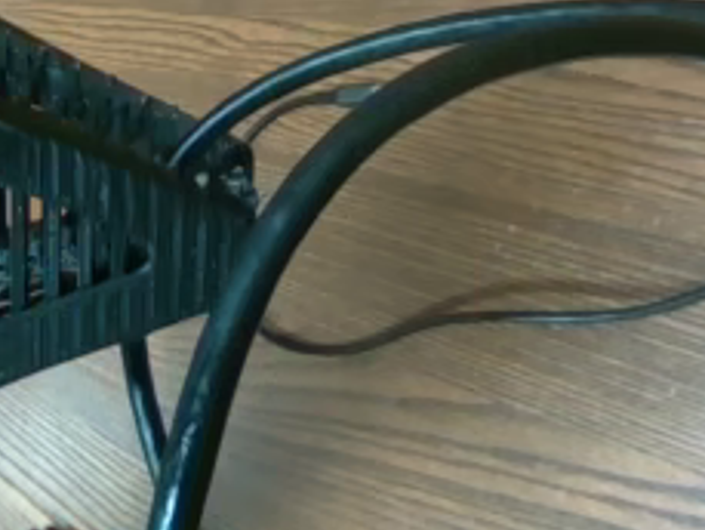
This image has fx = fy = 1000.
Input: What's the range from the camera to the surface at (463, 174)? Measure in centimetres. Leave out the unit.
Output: 49.2
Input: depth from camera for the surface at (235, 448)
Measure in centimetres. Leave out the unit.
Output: 58.3
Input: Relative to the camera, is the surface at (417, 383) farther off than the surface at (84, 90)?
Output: yes
